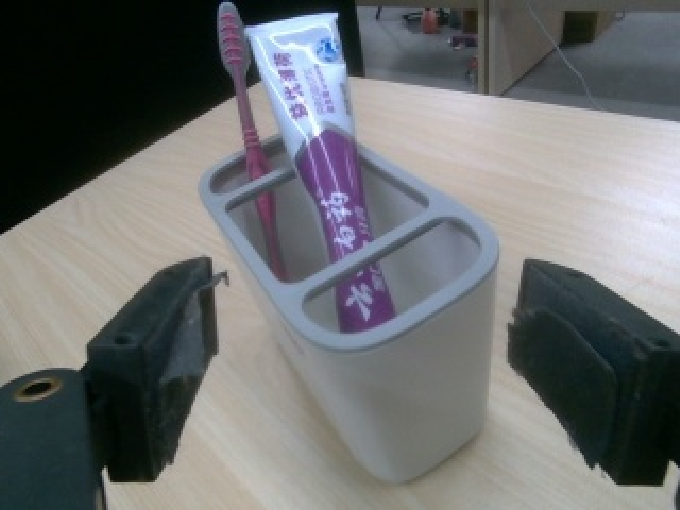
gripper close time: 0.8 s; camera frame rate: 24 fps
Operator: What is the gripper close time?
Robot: The gripper close time is 0.8 s.
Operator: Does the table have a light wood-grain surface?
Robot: Yes, it does
Operator: Find the depth of the purple-and-white toothpaste tube seen at x=324, y=160. Use mm.
Robot: about 201 mm
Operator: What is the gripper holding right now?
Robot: Nothing; its jaws are open
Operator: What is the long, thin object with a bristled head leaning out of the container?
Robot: A toothbrush
Operator: Find the distance between the grey three-compartment holder seen at x=394, y=372 and the camera. Use mm.
Robot: about 153 mm
